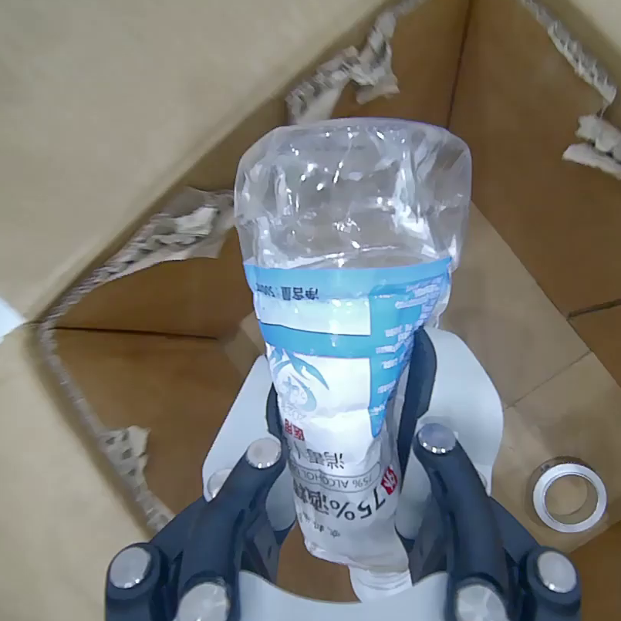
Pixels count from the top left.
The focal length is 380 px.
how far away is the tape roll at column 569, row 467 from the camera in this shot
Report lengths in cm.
~26.4 centimeters
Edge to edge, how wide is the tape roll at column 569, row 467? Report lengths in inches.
~2.1 inches
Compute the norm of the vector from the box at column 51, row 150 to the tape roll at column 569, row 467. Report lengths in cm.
~33.9 centimeters
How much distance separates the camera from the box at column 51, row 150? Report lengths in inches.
~5.3 inches
